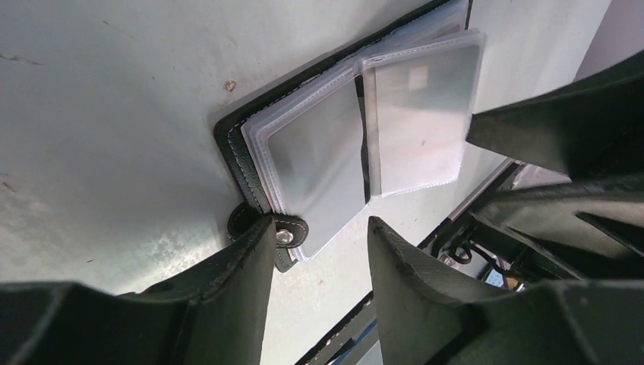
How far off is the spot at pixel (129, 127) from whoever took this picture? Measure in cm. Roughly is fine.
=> 10 centimetres
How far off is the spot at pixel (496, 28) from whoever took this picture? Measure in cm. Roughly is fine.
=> 23 centimetres
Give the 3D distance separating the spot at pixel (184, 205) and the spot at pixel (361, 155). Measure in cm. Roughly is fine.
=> 9 centimetres
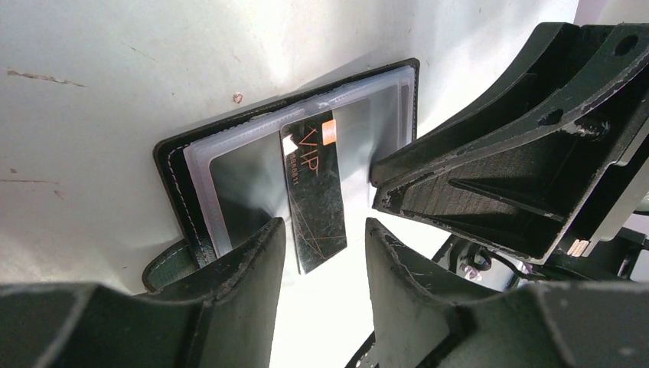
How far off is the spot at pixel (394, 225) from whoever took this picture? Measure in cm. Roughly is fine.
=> 26 centimetres
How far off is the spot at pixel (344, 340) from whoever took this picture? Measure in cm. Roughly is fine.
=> 26 centimetres
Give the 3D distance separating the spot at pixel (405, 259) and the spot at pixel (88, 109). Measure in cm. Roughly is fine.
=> 10 centimetres
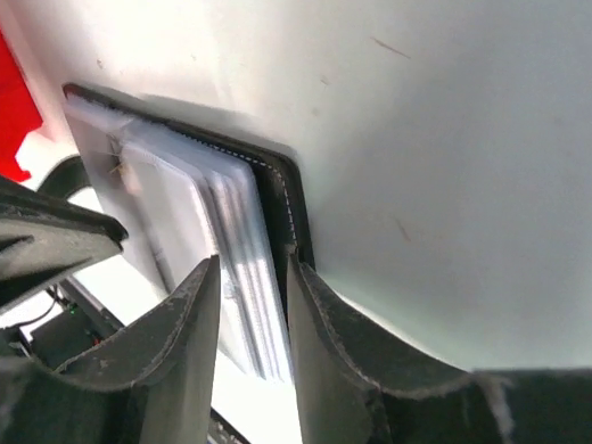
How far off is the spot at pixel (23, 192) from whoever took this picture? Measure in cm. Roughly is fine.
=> 20 centimetres
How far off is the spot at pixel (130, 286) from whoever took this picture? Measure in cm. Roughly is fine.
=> 36 centimetres
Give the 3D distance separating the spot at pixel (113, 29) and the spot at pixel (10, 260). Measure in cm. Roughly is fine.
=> 11 centimetres
